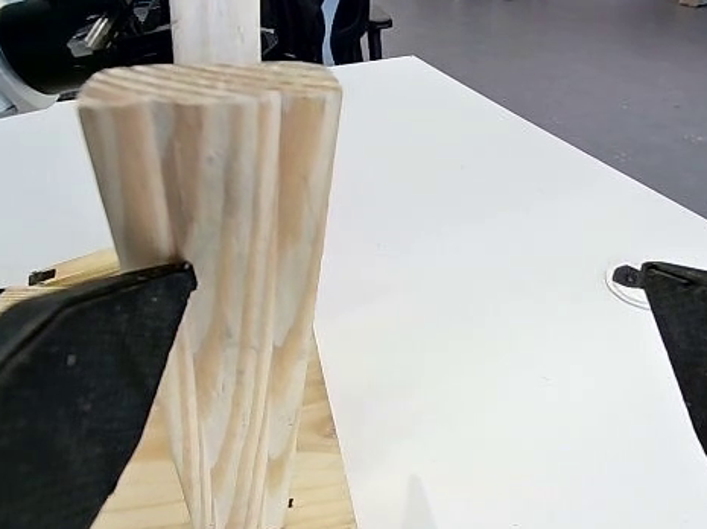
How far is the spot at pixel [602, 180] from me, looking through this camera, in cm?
Approximately 50.9cm.
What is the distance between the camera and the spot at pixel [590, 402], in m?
Approximately 0.293m.
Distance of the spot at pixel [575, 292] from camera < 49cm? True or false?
True.
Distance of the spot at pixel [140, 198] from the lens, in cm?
Approximately 9.7cm.
